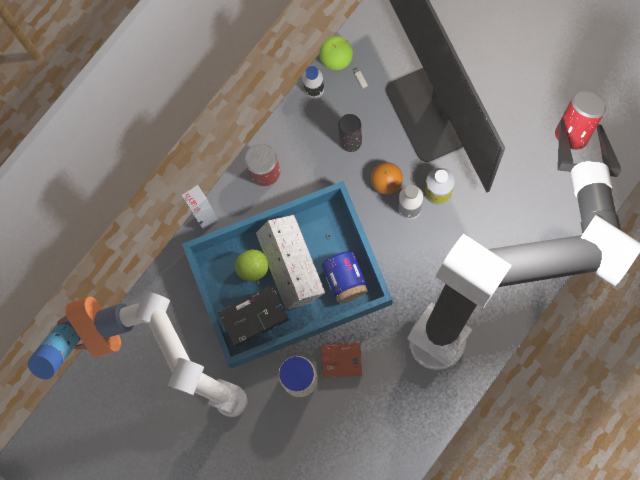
- How far does the camera sit from the can at (350, 132)?
1: 2.64 meters 2: 4.24 meters
- 1
- Please report the distance between the lens and the point at (411, 20).
1: 2.56 meters 2: 5.15 meters 3: 10.35 meters 4: 1.27 meters
- 1
- Depth order question: does the bottle at (439, 186) come after the point at (170, 216) going away from the camera?
1: No 2: Yes
- 1
- Depth estimate for the point at (279, 49), please.
1: 5.52 meters 2: 1.40 meters 3: 3.49 meters 4: 2.21 meters
- 3
- what depth is the point at (70, 164) at
1: 0.83 meters 2: 5.36 meters 3: 1.55 meters 4: 2.88 meters
- 4
